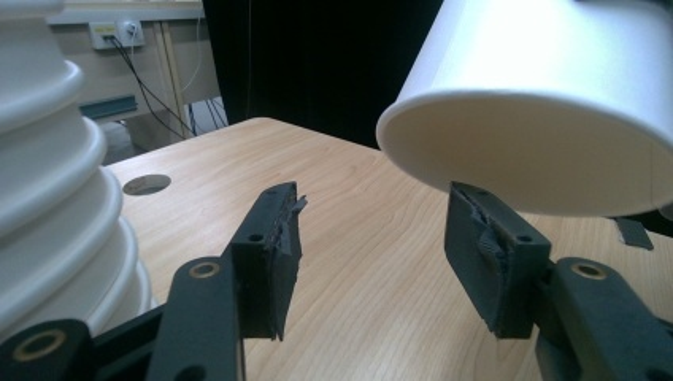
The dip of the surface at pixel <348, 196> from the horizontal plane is 0°.
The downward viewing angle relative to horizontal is 30°.
